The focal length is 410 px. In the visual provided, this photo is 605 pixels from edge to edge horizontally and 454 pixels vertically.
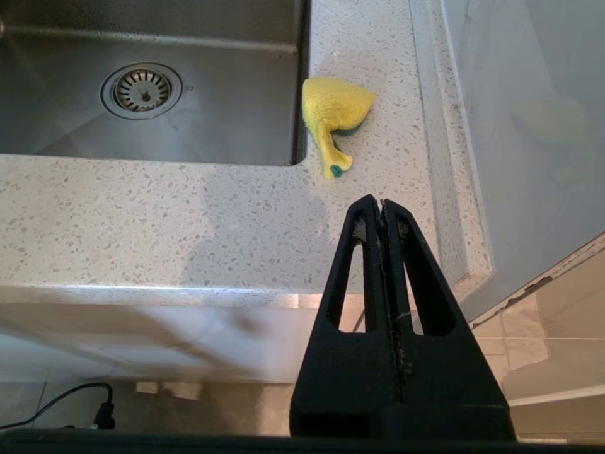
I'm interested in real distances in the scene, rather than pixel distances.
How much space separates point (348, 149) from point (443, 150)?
0.07 meters

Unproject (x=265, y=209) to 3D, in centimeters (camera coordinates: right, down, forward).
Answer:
(-2.7, -1.4, 31.5)

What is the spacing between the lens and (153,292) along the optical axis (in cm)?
29.5

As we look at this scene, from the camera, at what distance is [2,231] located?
1.016 feet

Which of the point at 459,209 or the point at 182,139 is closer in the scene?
the point at 459,209

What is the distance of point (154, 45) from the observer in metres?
0.66

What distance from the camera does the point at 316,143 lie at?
33.7 centimetres

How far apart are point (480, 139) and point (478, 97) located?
28 millimetres

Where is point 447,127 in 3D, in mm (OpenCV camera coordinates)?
(102, -70, 276)

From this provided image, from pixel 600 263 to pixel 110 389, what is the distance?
113.6cm

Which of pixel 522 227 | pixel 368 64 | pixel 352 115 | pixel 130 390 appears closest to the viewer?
pixel 522 227

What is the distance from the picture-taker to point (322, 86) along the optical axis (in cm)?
29.2

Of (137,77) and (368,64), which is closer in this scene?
(368,64)

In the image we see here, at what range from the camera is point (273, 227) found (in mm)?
309

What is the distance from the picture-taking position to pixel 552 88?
181 mm

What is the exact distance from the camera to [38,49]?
656 millimetres

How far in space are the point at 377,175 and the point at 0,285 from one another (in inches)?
10.86

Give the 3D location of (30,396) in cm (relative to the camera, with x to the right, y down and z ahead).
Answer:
(-68.8, 43.1, 108.8)

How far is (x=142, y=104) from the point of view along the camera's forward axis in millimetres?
620

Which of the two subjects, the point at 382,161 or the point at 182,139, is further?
the point at 182,139

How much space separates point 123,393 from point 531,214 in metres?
1.10

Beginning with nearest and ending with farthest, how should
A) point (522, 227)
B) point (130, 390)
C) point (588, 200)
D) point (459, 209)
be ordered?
point (588, 200) → point (522, 227) → point (459, 209) → point (130, 390)

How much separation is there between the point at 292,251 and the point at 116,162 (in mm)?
160
